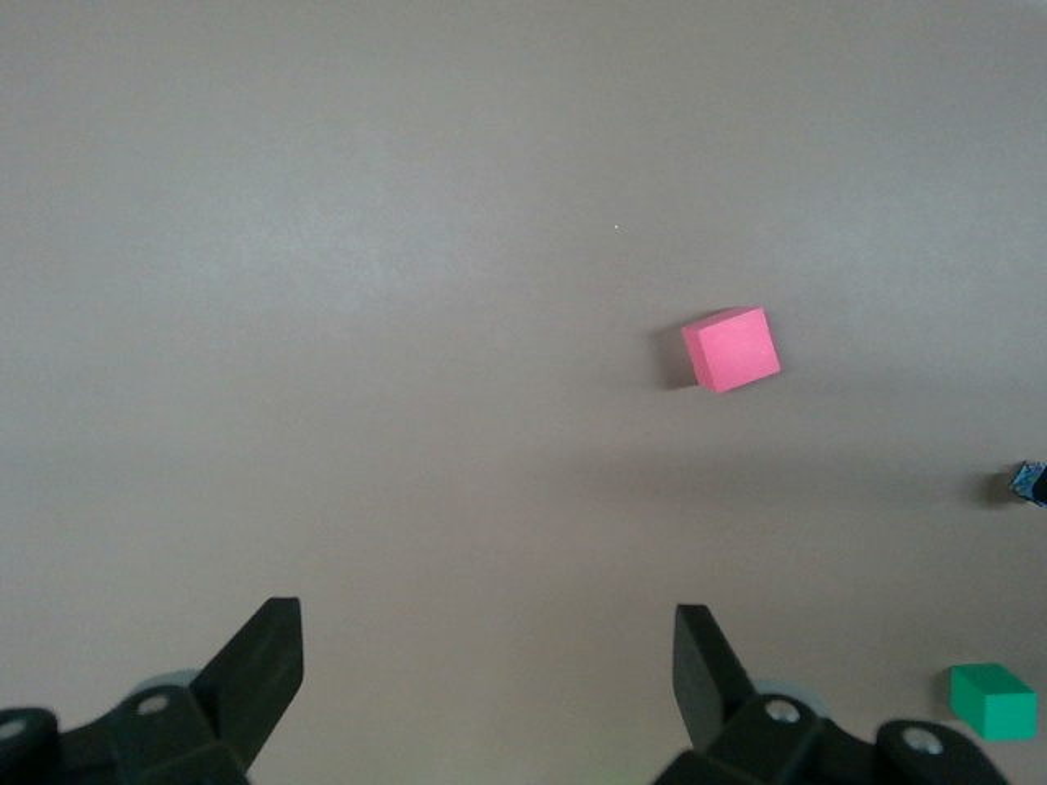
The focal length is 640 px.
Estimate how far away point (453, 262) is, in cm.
60.0
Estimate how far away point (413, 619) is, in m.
0.656
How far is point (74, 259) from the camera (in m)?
0.601
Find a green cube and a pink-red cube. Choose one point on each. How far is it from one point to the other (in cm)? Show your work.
Green cube: at (993, 702), depth ≈ 61.1 cm
Pink-red cube: at (732, 352), depth ≈ 55.1 cm
Difference in the image plane ≈ 43.3 cm
Depth difference = 61.1 − 55.1 = 6.0 cm
Distance = √(difference in the image plane² + depth difference²) = √(43.3² + 6.0²) = 43.7 cm
